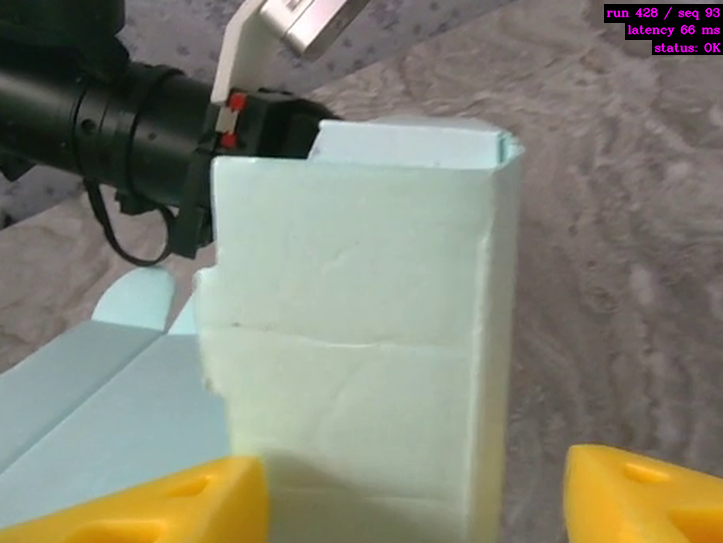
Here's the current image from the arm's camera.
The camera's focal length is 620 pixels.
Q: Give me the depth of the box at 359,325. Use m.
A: 0.083
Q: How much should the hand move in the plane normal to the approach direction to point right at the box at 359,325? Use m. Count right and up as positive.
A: (-0.008, 0.027)
